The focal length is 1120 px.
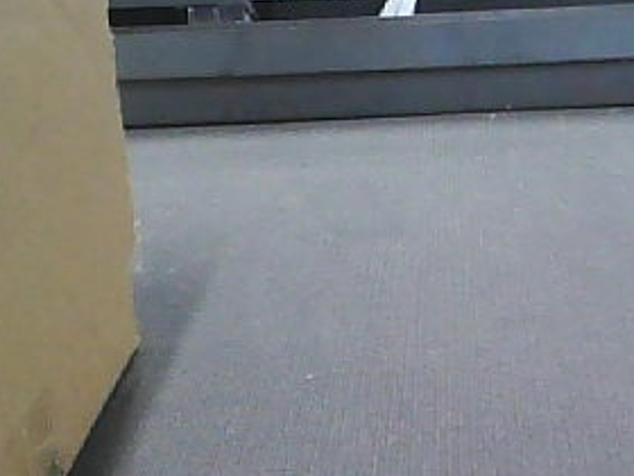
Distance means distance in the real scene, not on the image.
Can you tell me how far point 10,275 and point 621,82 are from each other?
64.8 centimetres

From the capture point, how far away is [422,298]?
583mm

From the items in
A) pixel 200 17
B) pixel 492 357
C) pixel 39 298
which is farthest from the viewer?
pixel 200 17

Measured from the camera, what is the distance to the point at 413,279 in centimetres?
61.1

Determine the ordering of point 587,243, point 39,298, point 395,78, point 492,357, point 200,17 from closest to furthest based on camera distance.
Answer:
point 39,298 < point 492,357 < point 587,243 < point 395,78 < point 200,17

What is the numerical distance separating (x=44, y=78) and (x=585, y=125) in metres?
0.529

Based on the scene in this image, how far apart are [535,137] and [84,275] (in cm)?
46.5

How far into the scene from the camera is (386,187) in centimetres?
77.3

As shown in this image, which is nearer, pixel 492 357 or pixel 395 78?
pixel 492 357

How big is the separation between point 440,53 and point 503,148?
128mm

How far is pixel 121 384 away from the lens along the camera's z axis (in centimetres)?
52.7

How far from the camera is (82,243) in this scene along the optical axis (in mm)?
470

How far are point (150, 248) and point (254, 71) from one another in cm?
28.2

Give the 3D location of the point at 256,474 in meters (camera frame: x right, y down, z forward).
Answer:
(-0.023, 0.091, 0.438)

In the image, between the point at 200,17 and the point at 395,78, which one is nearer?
the point at 395,78

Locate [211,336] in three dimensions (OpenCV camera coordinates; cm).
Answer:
(-5.1, 4.9, 56.9)

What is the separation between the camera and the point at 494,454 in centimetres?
43.0

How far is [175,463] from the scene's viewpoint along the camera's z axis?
0.453 metres

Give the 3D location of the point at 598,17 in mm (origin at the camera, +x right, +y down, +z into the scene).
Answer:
(227, -179, 895)

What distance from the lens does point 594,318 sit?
1.765 ft

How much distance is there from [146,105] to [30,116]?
563mm

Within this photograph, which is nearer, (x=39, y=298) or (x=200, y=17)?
(x=39, y=298)

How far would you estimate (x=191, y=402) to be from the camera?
1.649ft
